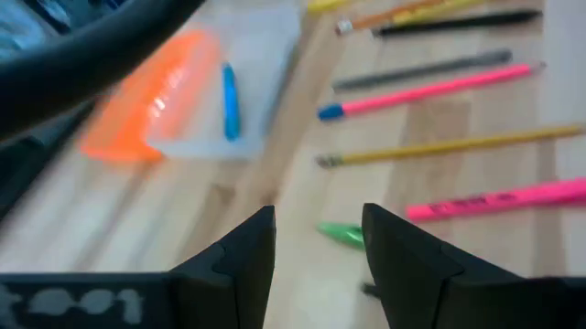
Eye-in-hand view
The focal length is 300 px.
Question: With the camera looking straight north, which compass direction, east or west, leads from the blue pen located at <231, 95> toward the black pen located at <504, 18>?
[A] east [B] west
Answer: [A] east

Question: A person stands in front of the camera, facing it. Which of their hands, left or right, is nearer to the black pen located at <504, 18>?
[A] left [B] right
Answer: [A] left

Question: Should someone push the blue pen located at <231, 95> rightward, as the camera sees it, to bring it within the gripper's reach?
[A] no [B] yes
Answer: [B] yes

